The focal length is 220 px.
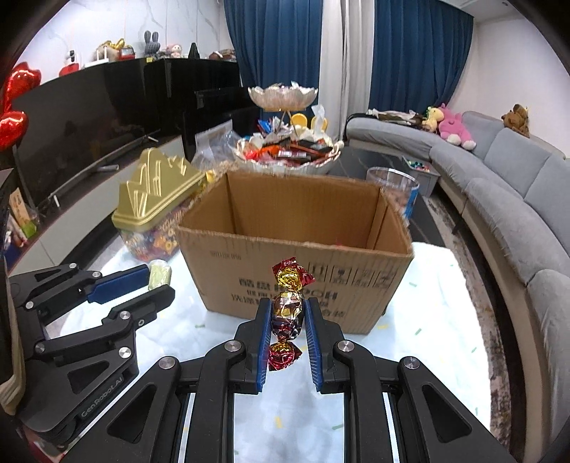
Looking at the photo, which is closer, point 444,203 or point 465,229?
point 465,229

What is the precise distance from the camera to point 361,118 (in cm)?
166.7

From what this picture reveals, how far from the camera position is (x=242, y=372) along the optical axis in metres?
0.065

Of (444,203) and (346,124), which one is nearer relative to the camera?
(444,203)

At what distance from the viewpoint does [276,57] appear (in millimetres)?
1807

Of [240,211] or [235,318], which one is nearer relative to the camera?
[235,318]

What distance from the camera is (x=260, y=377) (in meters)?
0.063

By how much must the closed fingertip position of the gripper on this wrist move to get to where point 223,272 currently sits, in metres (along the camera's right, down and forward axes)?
(-0.068, -0.008, 0.093)

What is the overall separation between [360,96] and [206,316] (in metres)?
2.640

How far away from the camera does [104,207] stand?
917 millimetres

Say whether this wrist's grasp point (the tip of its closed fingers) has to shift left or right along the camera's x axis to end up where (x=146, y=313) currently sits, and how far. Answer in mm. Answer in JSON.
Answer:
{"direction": "left", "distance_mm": 88}

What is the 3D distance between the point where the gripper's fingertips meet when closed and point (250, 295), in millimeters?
122

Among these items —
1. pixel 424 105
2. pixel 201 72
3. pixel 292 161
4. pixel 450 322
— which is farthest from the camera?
pixel 424 105

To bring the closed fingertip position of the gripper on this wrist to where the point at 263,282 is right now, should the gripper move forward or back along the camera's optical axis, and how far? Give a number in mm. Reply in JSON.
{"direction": "forward", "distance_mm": 91}

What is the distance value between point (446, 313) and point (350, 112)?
2.504 metres

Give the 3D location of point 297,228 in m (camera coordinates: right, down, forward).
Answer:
(0.015, -0.027, 0.344)

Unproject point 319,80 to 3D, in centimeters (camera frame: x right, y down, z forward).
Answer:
(33.7, -180.7, 190.4)

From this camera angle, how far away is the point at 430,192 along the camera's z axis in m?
1.414

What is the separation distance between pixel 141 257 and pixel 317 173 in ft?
1.360

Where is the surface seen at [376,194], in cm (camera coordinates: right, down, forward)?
(12.3, -7.0, 28.4)

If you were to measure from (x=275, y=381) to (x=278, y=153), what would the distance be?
1.547 feet

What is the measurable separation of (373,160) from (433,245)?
1.826 feet

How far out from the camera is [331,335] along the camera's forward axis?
0.277 feet

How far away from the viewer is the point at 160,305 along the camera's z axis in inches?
5.00

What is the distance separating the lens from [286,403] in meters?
0.200

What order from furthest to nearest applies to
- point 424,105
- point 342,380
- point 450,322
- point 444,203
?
point 424,105 > point 444,203 > point 450,322 > point 342,380

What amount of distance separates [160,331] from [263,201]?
0.817ft
